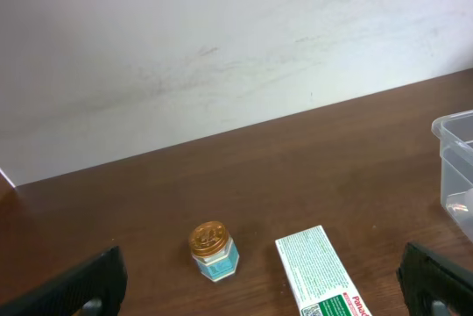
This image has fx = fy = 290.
Q: Need depth of the small gold-lidded jar @ (210, 241) from the camera. Give it in centimetres. Leave out the unit.
A: 27.9
Q: Tell the distance of the fingers tips to the box @ (323, 289). Give it in centimetres. Leave out the unit.
A: 15.8
Q: Need the left-right offset of the small gold-lidded jar @ (210, 241) wrt the fingertips. Give it in centimetres.
A: 5.3 to the left
